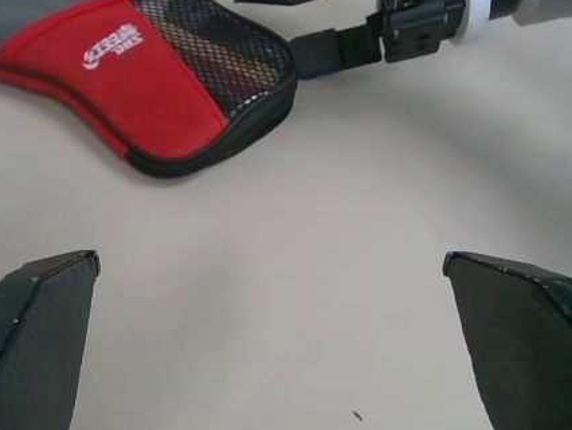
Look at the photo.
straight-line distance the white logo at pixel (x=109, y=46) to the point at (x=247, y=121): 8.1 cm
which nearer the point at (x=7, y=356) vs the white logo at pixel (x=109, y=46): The point at (x=7, y=356)
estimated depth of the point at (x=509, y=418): 8.3 cm
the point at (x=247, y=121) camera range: 27.1 cm
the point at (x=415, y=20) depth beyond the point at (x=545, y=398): 19.0 cm
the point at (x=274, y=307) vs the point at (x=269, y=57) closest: The point at (x=274, y=307)
